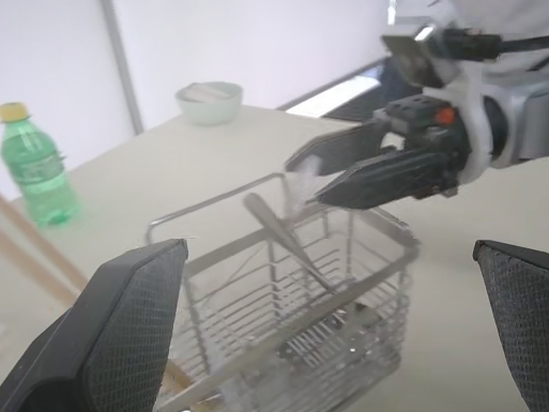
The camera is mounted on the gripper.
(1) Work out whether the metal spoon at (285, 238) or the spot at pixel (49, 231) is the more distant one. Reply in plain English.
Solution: My answer is the spot at pixel (49, 231).
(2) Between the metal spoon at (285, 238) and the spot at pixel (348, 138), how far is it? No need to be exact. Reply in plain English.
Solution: Somewhere around 0.08 metres.
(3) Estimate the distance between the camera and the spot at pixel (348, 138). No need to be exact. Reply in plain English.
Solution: Its depth is about 0.29 metres.
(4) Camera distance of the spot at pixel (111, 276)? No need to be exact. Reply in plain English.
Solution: The spot at pixel (111, 276) sits about 0.07 metres away.
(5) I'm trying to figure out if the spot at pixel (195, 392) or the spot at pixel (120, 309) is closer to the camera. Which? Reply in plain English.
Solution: Pretty sure it's the spot at pixel (120, 309).
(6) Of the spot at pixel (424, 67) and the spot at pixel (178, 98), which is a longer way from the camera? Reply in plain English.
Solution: The farther one is the spot at pixel (178, 98).
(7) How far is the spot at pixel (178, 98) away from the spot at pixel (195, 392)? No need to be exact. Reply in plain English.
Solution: I'd say 0.70 metres.
